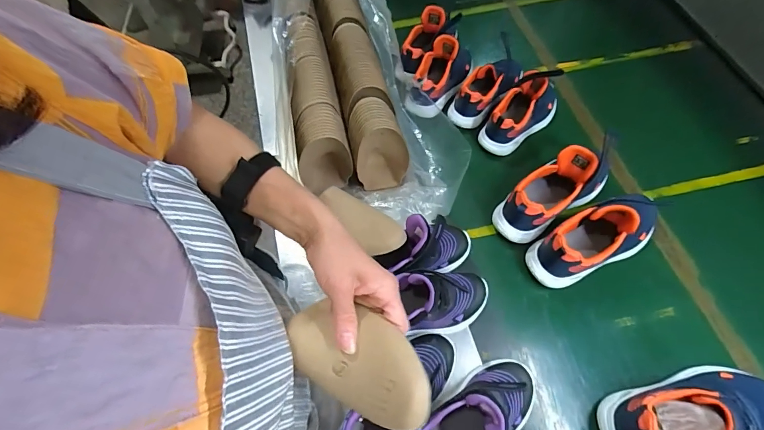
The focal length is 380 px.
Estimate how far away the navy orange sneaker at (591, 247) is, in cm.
60.2
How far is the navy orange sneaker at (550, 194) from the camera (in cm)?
64.1
